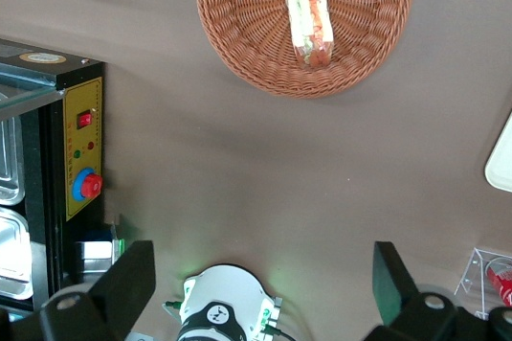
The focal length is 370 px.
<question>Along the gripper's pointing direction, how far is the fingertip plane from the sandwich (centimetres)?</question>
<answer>33.2 cm</answer>
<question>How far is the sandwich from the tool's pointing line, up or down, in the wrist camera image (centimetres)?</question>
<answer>14.6 cm up</answer>
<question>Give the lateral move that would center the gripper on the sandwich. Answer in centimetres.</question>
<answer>3.2 cm to the right</answer>
